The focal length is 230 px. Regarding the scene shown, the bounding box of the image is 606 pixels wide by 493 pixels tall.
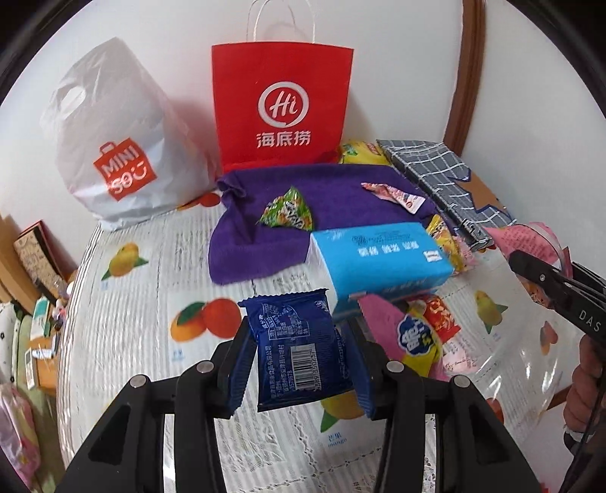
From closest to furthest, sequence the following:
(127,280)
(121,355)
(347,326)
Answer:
(347,326), (121,355), (127,280)

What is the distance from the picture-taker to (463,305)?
26.1 cm

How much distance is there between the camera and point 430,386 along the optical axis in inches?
2.57

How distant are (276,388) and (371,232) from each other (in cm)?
20.4

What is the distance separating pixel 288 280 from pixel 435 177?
44.3 cm

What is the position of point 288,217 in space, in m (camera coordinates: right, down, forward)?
(-0.014, -0.062, 0.315)

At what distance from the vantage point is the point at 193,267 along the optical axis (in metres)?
0.28

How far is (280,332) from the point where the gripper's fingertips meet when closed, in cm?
2.9

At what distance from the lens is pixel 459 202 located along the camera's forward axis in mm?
398

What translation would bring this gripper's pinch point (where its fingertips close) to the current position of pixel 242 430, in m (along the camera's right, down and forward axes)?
(-0.049, 0.112, 0.031)

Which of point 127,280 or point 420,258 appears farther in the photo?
point 127,280

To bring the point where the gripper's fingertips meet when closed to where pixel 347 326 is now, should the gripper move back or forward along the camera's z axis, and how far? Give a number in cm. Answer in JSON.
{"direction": "back", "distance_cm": 2.5}

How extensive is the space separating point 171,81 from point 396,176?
49.4 centimetres

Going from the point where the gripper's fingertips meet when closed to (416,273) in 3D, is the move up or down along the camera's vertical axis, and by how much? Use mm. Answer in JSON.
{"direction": "up", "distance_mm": 23}

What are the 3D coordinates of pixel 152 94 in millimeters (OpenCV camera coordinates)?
(-204, -234, 211)

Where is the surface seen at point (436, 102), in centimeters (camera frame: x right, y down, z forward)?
(41.6, -48.4, 48.4)

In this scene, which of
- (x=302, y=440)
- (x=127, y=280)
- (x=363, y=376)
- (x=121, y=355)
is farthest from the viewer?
(x=127, y=280)

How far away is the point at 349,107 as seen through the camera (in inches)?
18.14

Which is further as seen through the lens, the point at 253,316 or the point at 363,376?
the point at 253,316

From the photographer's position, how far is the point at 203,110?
1.201ft

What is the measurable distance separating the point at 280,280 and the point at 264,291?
0.02 m

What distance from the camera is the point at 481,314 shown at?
250 millimetres

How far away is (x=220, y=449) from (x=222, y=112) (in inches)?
17.15

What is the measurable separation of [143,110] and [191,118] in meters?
0.18

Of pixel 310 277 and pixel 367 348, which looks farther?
pixel 310 277

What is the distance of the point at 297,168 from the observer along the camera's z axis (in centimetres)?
41.0

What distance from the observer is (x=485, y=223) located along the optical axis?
365mm
